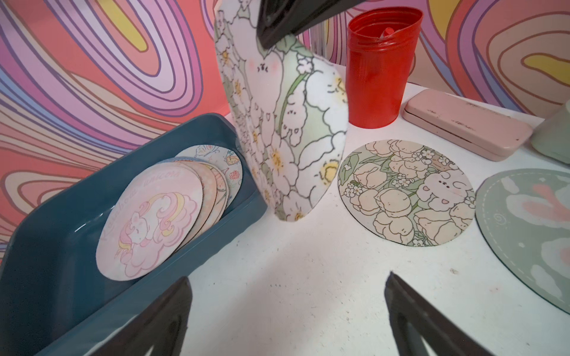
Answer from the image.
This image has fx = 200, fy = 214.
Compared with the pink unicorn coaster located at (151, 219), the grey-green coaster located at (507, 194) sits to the right in the photo.
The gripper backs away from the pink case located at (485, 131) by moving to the left.
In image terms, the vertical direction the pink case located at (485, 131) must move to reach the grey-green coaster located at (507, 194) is down.
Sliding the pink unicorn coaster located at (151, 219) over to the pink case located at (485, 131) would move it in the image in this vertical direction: up.
